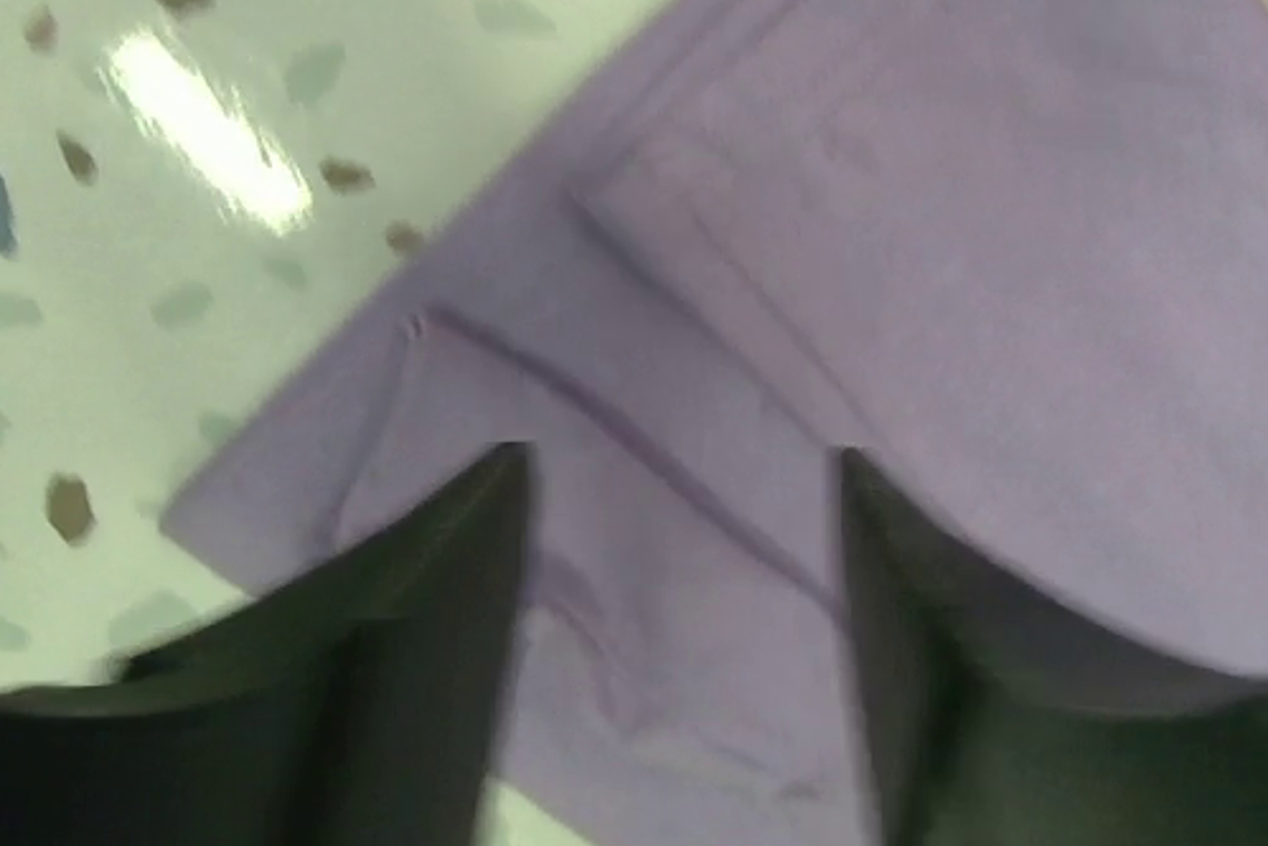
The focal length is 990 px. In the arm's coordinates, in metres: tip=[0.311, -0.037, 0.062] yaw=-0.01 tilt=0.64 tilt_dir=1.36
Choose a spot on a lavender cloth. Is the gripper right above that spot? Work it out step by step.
Lavender cloth: at (682, 730)
Where the gripper would land: (651, 374)
Gap right in the image ~ 0.006 m
Gap up in the image ~ -0.083 m
Image right, in the arm's axes = (cos(yaw), sin(yaw)) = (cos(-0.01), sin(-0.01)) = (1.000, -0.010)
Image up, in the arm's axes = (-sin(yaw), cos(yaw)) = (0.010, 1.000)
Move = gap right * image right + gap up * image up = 0.006 * (1.000, -0.010) + (-0.083) * (0.010, 1.000) = (0.005, -0.083) m
New position = tip + move = (0.311, -0.037) + (0.005, -0.083) = (0.316, -0.120) m
Distance to move = sqrt(0.005**2 + (-0.083)**2) = 0.083 m
Lined up (within 0.02 m)? 0.083 >= 0.02, so no
